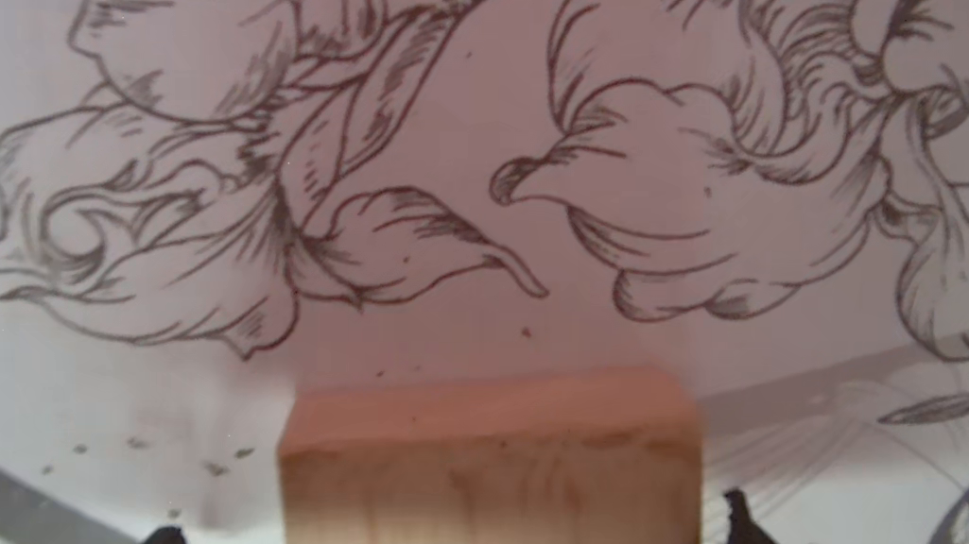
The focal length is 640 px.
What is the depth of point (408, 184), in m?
0.097
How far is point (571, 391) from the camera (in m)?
0.098
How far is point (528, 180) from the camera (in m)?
0.097
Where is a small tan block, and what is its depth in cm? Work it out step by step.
Pixel: (503, 499)
Endpoints: (284, 519), (700, 484)
Size in the image = √((700 - 284)² + (519 - 484)²) = 417 px
Physical size ≈ 5.9 cm
Distance = focal length · physical size / size in the image = 640 · 5.9 / 417 = 9.1 cm
